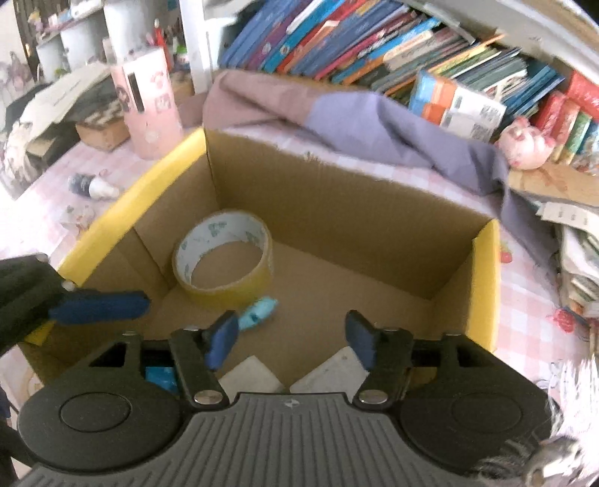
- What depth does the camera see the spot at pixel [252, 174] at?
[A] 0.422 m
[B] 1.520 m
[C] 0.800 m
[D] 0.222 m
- D
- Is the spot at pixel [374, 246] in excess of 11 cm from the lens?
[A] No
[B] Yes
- B
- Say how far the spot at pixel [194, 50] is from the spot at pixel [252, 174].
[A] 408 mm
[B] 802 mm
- A
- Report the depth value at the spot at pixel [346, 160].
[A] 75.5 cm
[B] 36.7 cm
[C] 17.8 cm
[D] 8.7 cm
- B
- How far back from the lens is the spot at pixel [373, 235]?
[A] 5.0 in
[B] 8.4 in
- B
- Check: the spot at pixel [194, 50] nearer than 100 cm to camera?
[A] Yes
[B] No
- A
